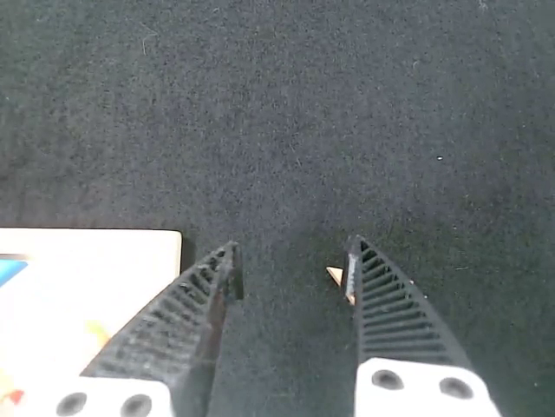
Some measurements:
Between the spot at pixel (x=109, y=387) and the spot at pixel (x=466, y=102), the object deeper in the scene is the spot at pixel (x=466, y=102).
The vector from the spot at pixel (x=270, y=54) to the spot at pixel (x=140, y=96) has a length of 6.4 cm.
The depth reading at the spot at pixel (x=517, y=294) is 16.6 cm.
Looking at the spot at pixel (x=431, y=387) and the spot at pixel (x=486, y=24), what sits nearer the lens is the spot at pixel (x=431, y=387).
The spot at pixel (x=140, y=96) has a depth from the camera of 18.3 cm.
